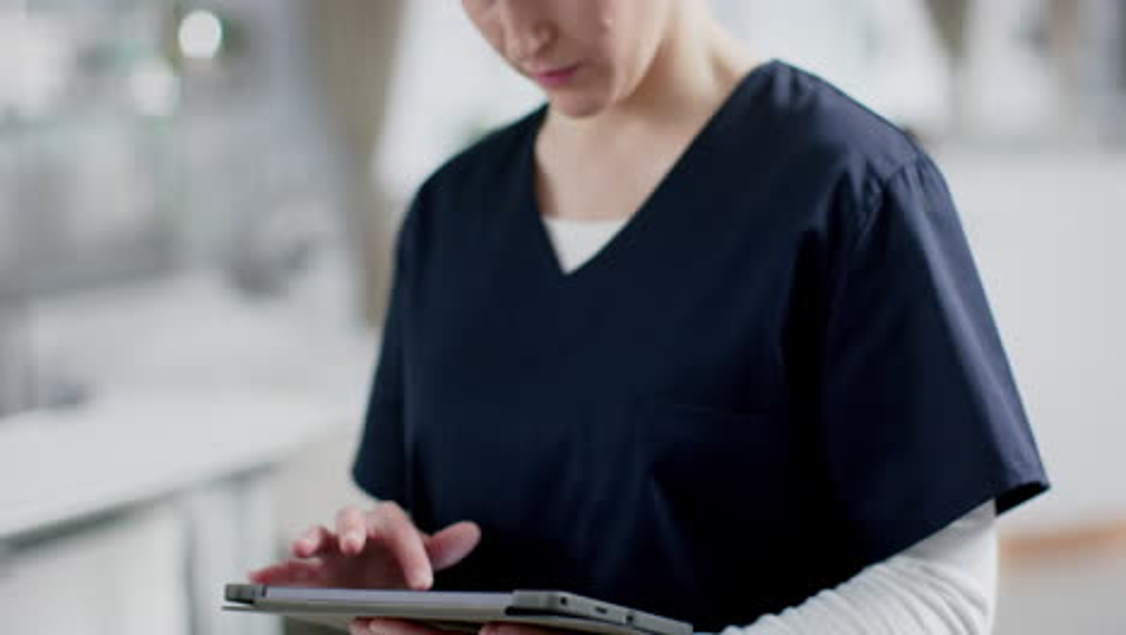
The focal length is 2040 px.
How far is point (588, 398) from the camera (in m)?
1.495
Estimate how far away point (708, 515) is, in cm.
146.0
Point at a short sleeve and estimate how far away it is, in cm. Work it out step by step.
Location: (915, 376)
Endpoints: (905, 169), (929, 535)
Size in the image = sqrt((929 - 905)**2 + (535 - 169)**2) = 367 px
Real size ~ 25.0 cm
Depth = focal length * real size / size in the image = 2040 * 25.0 / 367 = 139.0 cm
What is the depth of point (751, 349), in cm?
143.4
